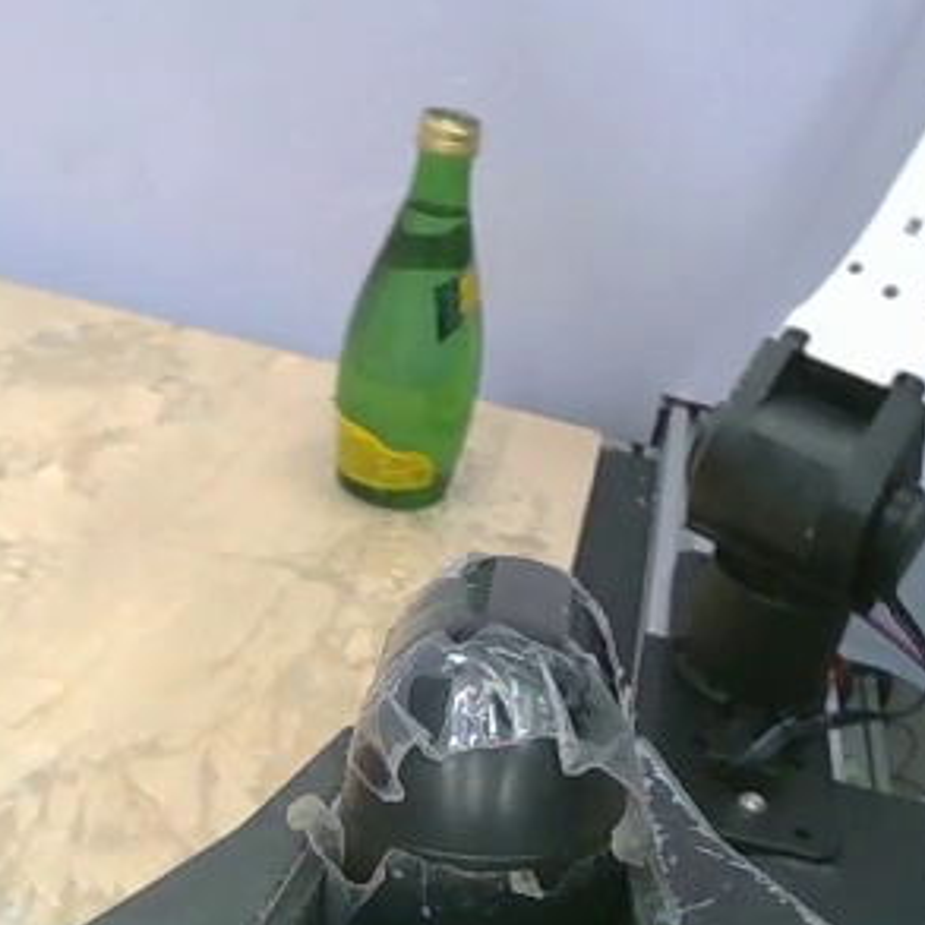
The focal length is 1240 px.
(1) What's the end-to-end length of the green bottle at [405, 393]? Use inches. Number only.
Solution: 7.3
